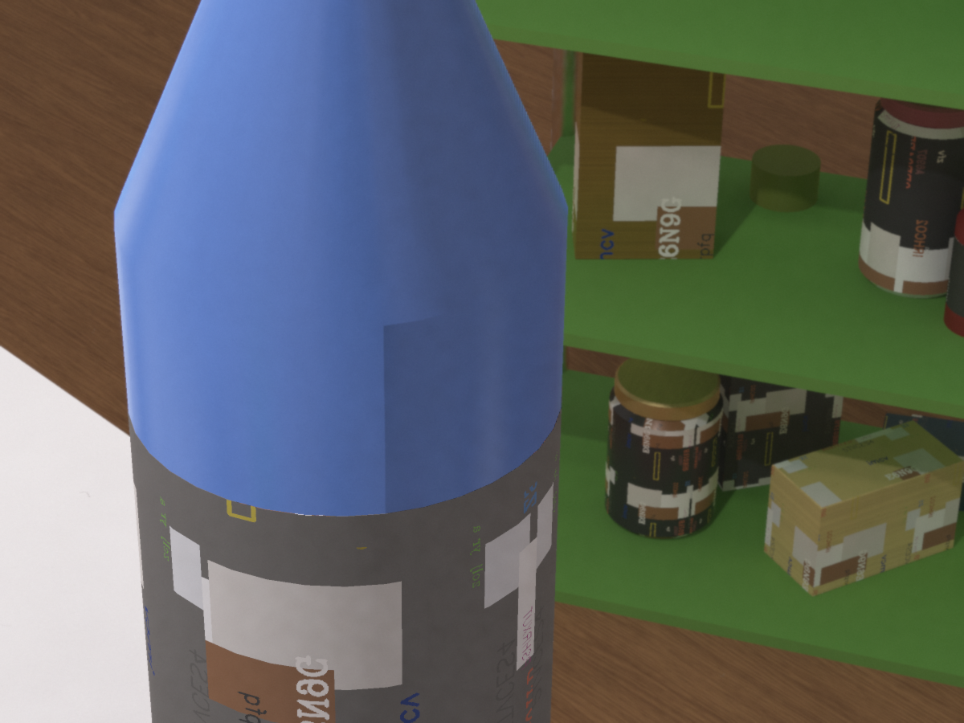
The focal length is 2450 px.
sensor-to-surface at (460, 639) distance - 42 centimetres.
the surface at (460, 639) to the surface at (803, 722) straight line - 128 centimetres.
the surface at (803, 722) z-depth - 167 centimetres.
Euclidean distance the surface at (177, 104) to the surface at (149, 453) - 6 centimetres.
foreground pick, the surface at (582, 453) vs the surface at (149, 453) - The surface at (149, 453).
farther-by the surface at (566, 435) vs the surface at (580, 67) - 26 centimetres.
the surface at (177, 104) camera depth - 39 centimetres.
